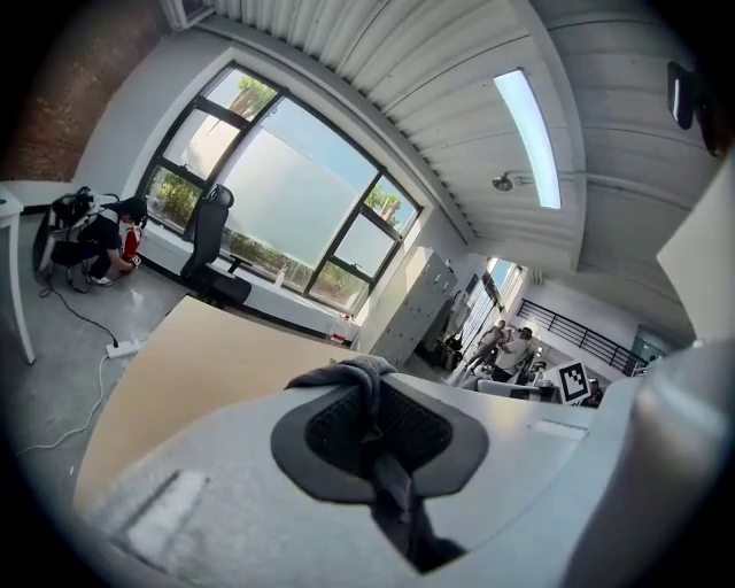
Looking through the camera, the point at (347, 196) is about 215cm away.
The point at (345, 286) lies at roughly 262cm from the camera.
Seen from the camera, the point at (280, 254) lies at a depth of 205cm.
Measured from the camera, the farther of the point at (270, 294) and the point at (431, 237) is the point at (431, 237).
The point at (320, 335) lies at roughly 231cm from the camera.
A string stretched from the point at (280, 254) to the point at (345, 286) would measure 103cm.
